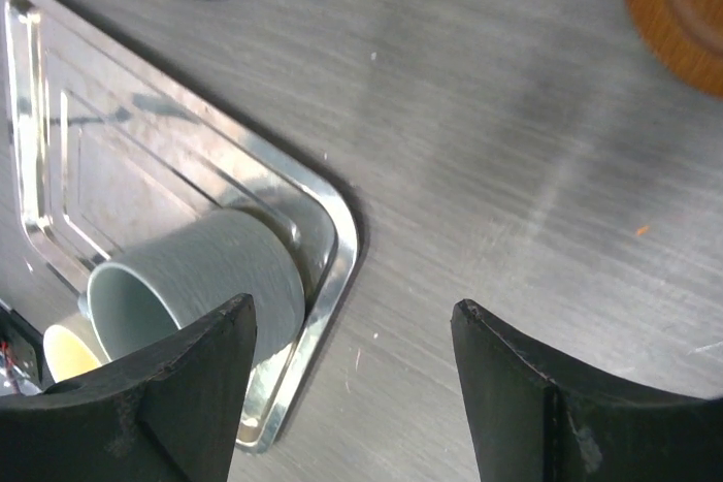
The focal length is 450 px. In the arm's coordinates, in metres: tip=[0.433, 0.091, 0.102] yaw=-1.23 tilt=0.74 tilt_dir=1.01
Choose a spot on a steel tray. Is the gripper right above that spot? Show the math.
Steel tray: pixel (134, 159)
Spot straight below the gripper: (442, 240)
Error right in the image ≈ -0.241 m
Error up in the image ≈ 0.026 m
Image right, in the arm's axes = (cos(yaw), sin(yaw)) = (cos(-1.23), sin(-1.23)) = (0.334, -0.942)
Image up, in the arm's axes = (-sin(yaw), cos(yaw)) = (0.942, 0.334)
Move = error right × image right + error up × image up = -0.241 × (0.334, -0.942) + 0.026 × (0.942, 0.334) = (-0.056, 0.236) m
Goal = tip + move = (0.433, 0.091) + (-0.056, 0.236) = (0.377, 0.327) m
Length of the move = √((-0.056)² + 0.236²) = 0.243 m
Lined up (within 0.02 m)? 0.243 ≥ 0.02, so no
